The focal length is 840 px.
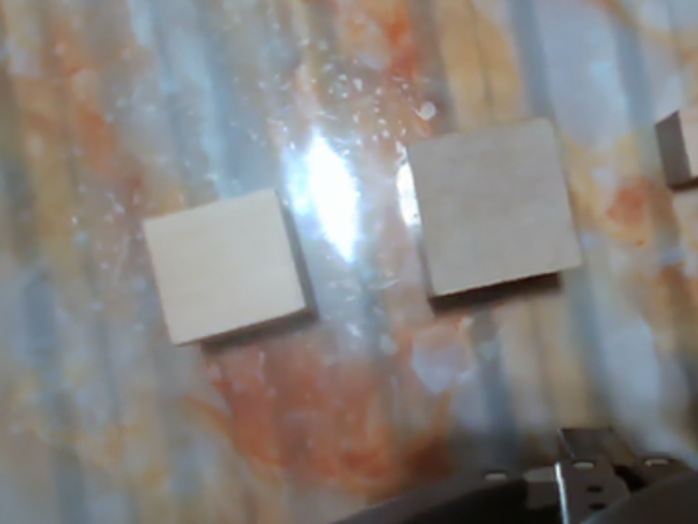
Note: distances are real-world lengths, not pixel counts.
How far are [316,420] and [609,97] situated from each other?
19.4 cm

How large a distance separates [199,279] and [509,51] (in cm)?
17.0

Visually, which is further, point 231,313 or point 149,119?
point 149,119

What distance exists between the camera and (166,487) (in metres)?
0.365

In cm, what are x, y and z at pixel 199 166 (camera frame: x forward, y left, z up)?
(37.2, 6.4, 4.1)

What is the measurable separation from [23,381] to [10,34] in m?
0.147

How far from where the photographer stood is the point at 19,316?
37.0 cm

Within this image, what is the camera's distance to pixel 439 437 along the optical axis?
0.363 metres

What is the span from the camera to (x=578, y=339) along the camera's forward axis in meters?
0.364

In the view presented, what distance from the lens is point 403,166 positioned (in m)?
0.369

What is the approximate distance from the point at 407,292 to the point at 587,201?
0.091 meters

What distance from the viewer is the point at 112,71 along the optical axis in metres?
0.376

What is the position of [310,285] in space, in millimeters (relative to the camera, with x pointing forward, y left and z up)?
(366, 16, -10)

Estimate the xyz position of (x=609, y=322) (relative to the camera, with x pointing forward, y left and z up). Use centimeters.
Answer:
(36.4, -11.6, -2.7)

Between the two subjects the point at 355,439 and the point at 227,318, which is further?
the point at 355,439

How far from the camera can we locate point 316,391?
1.199 feet

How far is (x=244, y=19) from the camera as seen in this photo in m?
0.375

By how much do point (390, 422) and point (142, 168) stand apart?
6.01 inches

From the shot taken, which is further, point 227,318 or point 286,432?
point 286,432

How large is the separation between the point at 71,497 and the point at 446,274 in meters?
0.185

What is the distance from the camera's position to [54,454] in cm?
36.7
